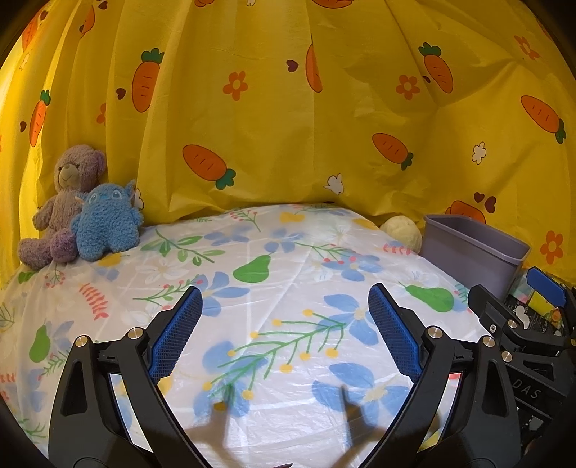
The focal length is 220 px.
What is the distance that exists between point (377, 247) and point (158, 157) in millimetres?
509

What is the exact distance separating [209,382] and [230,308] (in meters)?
0.114

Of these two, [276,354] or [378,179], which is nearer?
[276,354]

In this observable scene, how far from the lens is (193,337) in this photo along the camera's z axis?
216 mm

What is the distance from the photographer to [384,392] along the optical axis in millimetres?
148

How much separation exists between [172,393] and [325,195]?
543 millimetres

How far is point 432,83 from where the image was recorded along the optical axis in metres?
0.455

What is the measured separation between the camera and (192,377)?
0.542ft

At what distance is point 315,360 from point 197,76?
2.079 ft

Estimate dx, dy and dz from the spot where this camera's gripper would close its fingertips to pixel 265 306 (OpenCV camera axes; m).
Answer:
(-0.026, 0.066, 0.142)

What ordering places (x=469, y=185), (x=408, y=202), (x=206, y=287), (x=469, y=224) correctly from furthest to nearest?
(x=408, y=202) → (x=469, y=185) → (x=469, y=224) → (x=206, y=287)

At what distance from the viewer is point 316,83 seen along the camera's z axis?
417mm

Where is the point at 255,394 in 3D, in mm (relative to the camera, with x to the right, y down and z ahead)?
(-27, 149, 155)

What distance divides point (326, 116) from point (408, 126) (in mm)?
307

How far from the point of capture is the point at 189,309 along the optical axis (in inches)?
3.60

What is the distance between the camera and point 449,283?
0.280 meters

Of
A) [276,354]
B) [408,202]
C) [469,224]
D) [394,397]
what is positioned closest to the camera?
[394,397]

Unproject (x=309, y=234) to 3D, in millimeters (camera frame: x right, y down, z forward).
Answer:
(52, 12, 461)

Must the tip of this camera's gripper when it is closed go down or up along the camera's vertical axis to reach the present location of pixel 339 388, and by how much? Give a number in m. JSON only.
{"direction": "down", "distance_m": 0.114}

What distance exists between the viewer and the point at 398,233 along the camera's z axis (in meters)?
0.527

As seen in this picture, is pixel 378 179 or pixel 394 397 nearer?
pixel 394 397

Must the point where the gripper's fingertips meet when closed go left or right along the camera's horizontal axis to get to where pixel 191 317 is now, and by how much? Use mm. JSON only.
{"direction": "left", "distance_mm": 45}

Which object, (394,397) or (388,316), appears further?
(394,397)

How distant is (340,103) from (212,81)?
0.355m

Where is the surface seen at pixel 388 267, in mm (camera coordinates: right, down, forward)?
(180, 67, 347)

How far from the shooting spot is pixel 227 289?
1.005ft

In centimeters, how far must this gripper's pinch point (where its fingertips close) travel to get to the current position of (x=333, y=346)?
13.3
